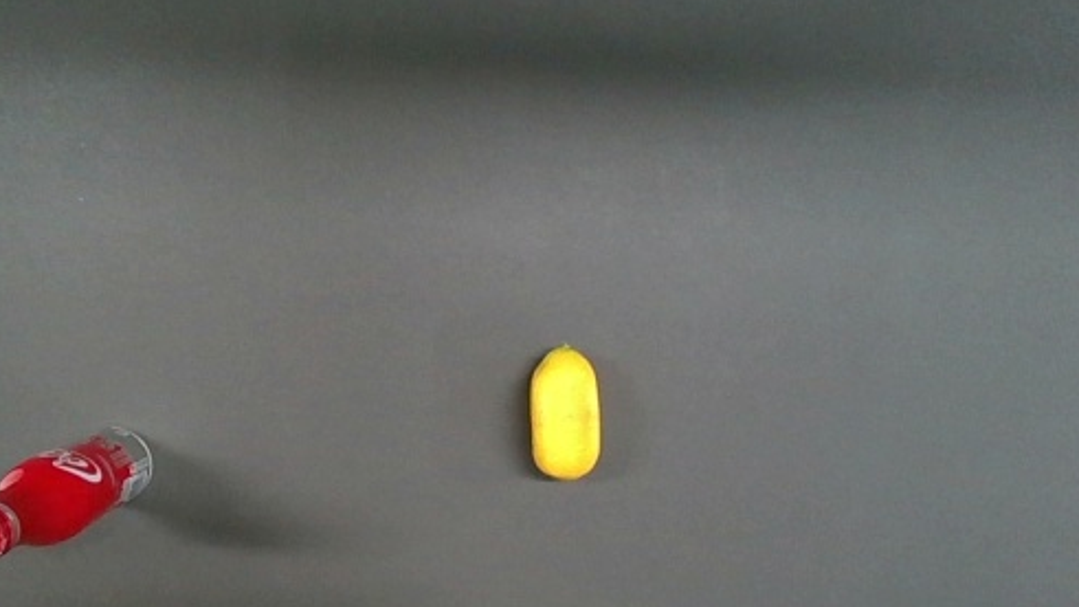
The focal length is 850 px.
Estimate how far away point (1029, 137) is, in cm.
56.0
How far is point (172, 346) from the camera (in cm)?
58.1
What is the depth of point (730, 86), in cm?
55.6
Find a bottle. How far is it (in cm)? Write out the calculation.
Location: (56, 491)
Opposite edges: (32, 457), (64, 539)
Size in pixels = √((64 - 32)² + (539 - 457)²) = 88 px
Physical size ≈ 5.1 cm
Depth = focal length · physical size / size in pixels = 850 · 5.1 / 88 = 49.3 cm
